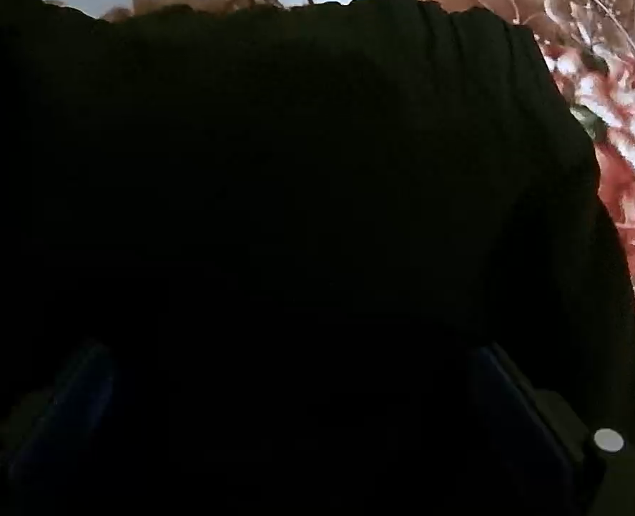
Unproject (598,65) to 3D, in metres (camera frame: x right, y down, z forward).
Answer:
(0.254, -0.165, 0.308)

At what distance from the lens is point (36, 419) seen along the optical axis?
0.242 ft

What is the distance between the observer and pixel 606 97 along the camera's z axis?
0.300 metres

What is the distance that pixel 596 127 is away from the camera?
0.284m

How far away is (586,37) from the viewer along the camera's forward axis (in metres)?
0.319

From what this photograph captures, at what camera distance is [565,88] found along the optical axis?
291 mm

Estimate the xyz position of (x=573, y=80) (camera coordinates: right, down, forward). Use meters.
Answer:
(0.210, -0.139, 0.295)

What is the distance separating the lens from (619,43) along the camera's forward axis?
0.333 meters

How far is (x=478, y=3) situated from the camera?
0.304 m

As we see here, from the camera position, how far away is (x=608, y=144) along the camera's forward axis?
0.919ft

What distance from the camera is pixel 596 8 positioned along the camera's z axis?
344 mm
